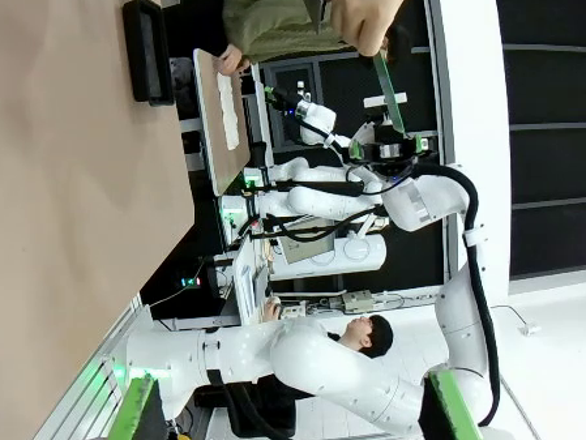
pixel x=45, y=102 distance from viewpoint = 0.4 m
front-most of pixel x=98, y=363, pixel x=116, y=149 = pixel x=116, y=149
depth order pixel x=354, y=304 vs pixel x=487, y=7 - farther = pixel x=354, y=304
